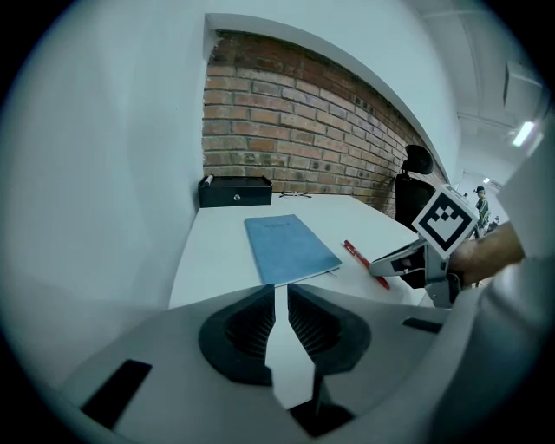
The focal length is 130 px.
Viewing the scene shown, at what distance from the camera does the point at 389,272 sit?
6.69 inches

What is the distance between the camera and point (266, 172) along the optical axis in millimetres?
550

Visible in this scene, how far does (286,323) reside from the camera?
138 mm

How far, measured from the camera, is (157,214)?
0.173m

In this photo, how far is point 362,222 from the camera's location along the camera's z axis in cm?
43.6

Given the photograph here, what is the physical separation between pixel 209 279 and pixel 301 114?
65.8cm

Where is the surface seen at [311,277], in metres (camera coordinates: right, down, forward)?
(0.054, 0.096, 0.207)

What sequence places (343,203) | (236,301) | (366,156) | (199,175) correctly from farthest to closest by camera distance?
(366,156) > (343,203) > (199,175) > (236,301)

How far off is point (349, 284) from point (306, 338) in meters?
0.166

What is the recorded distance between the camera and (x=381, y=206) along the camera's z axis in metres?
1.000

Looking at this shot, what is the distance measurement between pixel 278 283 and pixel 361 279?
0.512ft

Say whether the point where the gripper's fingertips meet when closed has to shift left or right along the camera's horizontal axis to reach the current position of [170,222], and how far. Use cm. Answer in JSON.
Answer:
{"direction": "left", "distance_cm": 22.3}

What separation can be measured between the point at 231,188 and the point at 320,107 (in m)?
0.547

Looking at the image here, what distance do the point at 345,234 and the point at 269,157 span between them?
422 mm

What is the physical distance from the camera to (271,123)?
1.504 ft

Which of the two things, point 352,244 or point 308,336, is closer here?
point 308,336

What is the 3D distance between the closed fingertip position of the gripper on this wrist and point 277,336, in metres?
0.084

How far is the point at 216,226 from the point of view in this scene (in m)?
0.309

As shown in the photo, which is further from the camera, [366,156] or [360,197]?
[360,197]

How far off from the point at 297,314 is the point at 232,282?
0.429 ft

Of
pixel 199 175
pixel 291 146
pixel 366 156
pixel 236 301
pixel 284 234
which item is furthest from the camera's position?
pixel 366 156

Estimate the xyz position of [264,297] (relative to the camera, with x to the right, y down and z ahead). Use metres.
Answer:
(-0.010, 0.056, 0.086)

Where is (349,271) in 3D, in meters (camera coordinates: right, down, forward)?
(0.134, 0.099, 0.227)

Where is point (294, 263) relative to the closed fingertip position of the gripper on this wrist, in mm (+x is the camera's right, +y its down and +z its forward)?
(19, 22, 116)

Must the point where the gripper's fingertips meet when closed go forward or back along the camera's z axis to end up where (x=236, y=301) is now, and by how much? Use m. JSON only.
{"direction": "back", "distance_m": 0.038}

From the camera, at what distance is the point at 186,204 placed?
0.308 m
